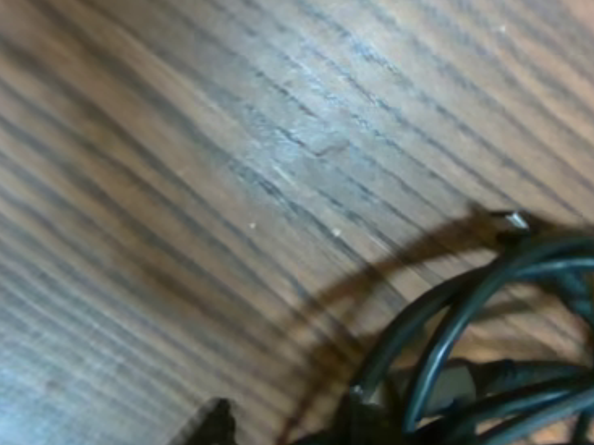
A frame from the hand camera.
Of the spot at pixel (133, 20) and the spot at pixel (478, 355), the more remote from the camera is the spot at pixel (478, 355).
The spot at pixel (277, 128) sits 0.113 meters from the camera.
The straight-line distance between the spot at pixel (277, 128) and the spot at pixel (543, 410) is 0.090 meters.
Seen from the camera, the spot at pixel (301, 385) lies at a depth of 0.128 meters.
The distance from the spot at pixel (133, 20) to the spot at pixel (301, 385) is 0.089 meters.
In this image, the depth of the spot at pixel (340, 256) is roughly 0.123 meters.
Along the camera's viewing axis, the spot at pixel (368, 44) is 0.113 meters out.
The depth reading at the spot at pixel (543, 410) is 0.122 meters.
